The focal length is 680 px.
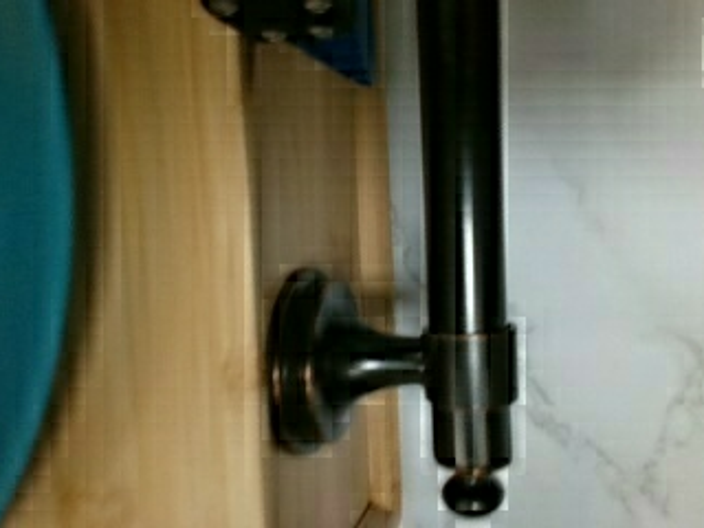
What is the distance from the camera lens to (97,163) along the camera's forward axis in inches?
6.03

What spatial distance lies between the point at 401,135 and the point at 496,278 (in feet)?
0.344

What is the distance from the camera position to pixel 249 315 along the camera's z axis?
14.7 centimetres

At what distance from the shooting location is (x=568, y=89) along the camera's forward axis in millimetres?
244

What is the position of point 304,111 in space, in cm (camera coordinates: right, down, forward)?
(-1.4, -4.4, 19.6)

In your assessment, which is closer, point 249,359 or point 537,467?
point 249,359

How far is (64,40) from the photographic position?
0.500ft

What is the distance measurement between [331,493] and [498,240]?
0.327 ft

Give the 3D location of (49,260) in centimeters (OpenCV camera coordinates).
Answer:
(-5.7, -0.1, 13.4)

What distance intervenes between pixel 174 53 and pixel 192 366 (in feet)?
0.219

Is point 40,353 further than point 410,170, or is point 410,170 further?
point 410,170

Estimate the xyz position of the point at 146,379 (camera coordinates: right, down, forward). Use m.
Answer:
(-0.045, 0.026, 0.155)

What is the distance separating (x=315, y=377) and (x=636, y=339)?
0.136m

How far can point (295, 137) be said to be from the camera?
0.625 ft

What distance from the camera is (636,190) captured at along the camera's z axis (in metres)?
0.240

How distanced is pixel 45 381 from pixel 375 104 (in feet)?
0.522

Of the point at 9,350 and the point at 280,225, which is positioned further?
the point at 280,225

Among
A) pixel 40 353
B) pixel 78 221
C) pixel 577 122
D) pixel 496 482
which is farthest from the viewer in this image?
pixel 577 122

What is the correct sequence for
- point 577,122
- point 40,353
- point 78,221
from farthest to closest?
point 577,122 → point 78,221 → point 40,353

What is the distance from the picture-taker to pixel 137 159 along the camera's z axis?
0.493ft

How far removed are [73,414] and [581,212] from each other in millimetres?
180

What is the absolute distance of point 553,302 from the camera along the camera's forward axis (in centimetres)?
25.3

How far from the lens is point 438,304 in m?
0.175
